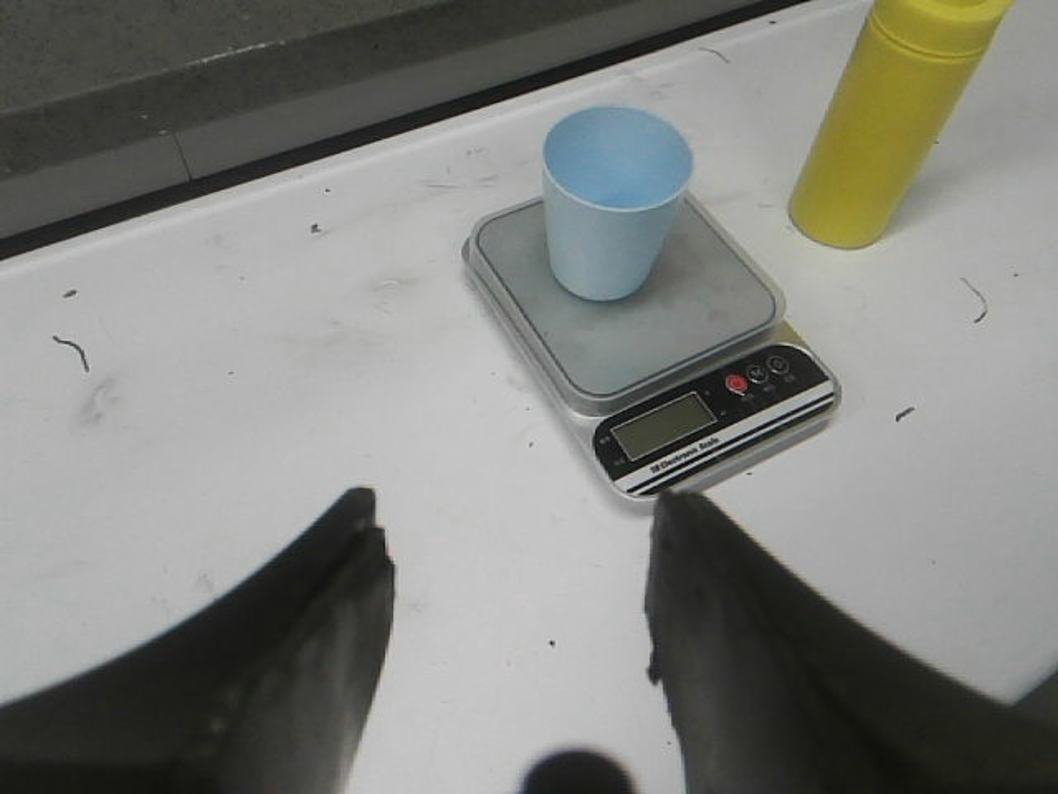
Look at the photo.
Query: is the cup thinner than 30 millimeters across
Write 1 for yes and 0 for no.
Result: 0
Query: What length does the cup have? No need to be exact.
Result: 99 millimeters
